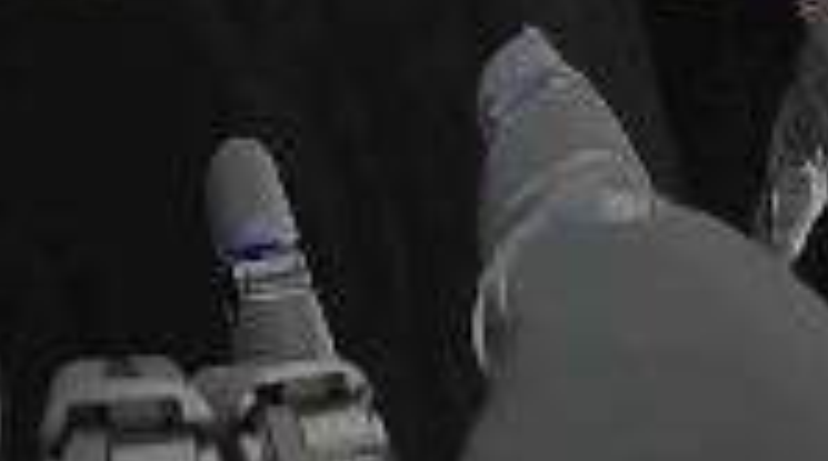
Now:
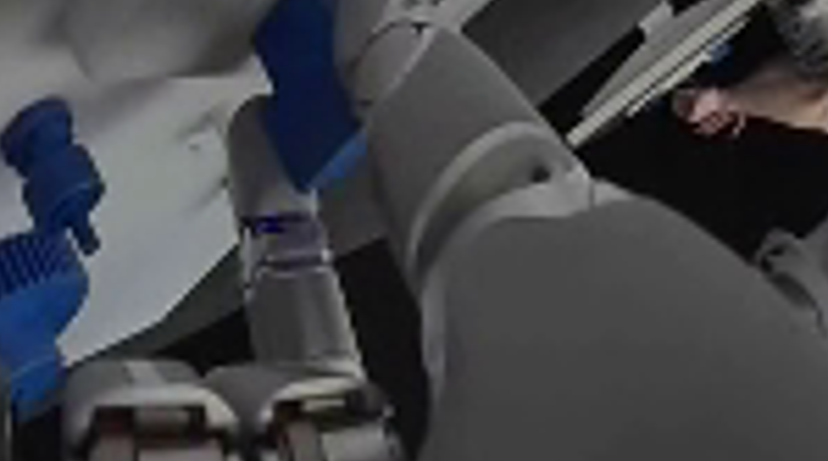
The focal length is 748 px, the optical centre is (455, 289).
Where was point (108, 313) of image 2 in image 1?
out of view
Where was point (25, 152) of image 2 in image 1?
out of view
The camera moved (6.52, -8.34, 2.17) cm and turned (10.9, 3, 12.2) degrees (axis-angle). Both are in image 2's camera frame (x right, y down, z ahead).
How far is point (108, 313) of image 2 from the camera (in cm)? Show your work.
In image 1: out of view, so can't triangulate
Depth by eye: about 25.5 cm
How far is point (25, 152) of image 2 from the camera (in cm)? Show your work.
In image 1: out of view, so can't triangulate
Depth by eye: about 11.4 cm
